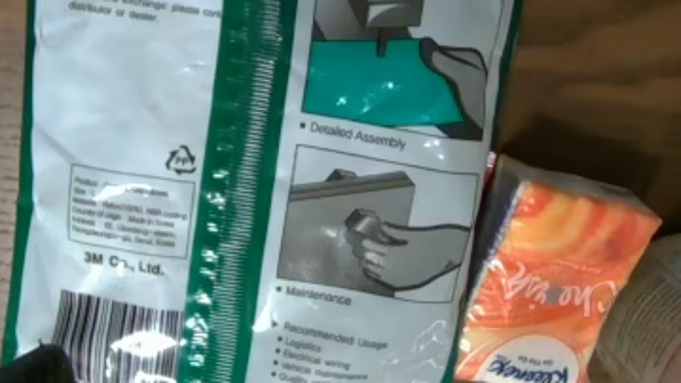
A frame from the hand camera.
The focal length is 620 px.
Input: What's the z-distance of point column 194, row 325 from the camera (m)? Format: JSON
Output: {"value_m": 0.182}
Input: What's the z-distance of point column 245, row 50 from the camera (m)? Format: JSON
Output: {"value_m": 0.165}
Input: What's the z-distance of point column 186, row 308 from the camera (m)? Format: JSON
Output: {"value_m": 0.181}
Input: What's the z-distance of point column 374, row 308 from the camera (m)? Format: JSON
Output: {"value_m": 0.176}
